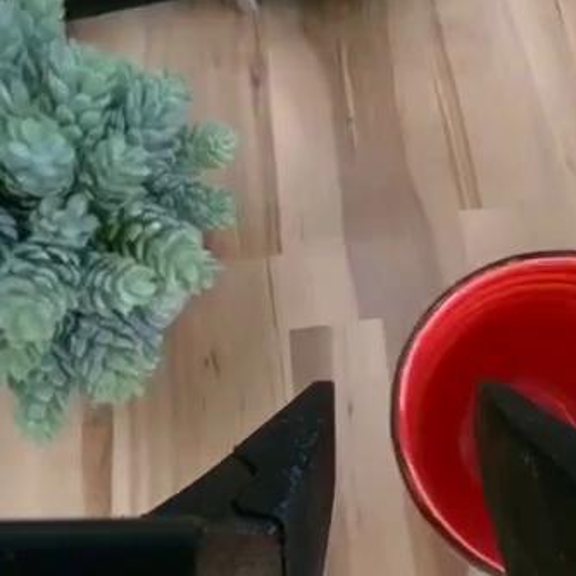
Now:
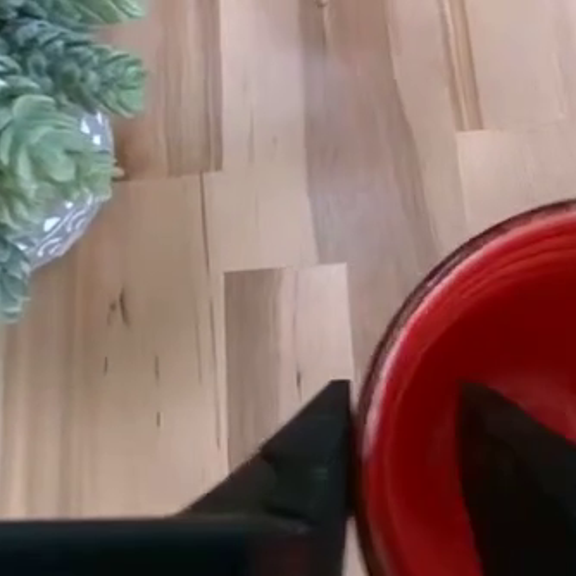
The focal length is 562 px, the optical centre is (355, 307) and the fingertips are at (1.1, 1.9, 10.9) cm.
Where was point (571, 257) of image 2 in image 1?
[532, 289]
